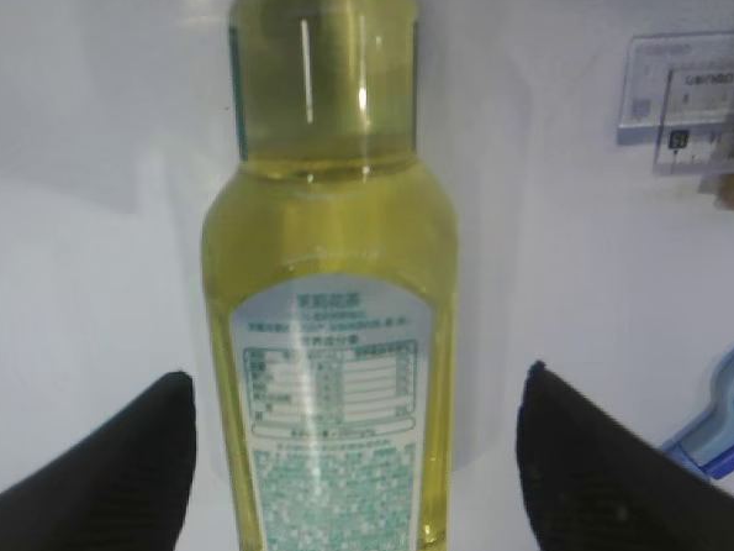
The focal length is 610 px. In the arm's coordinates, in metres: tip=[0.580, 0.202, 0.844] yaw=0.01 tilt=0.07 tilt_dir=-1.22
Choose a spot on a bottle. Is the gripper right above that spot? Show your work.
Bottle: at (328, 245)
Going straight down, the gripper lands at: (357, 380)
Error right in the picture ~ -0.006 m
Error up in the picture ~ 0.030 m
Picture right, in the arm's axes = (cos(yaw), sin(yaw)) = (cos(0.01), sin(0.01)) = (1.000, 0.010)
Picture up, in the arm's axes = (-sin(yaw), cos(yaw)) = (-0.010, 1.000)
Move = error right * picture right + error up * picture up = -0.006 * (1.000, 0.010) + 0.030 * (-0.010, 1.000) = (-0.006, 0.030) m
New position = tip + move = (0.580, 0.202) + (-0.006, 0.030) = (0.574, 0.232) m
Distance to move = sqrt((-0.006)**2 + 0.030**2) = 0.031 m
Lined up (within 0.02 m)? 0.031 >= 0.02, so no
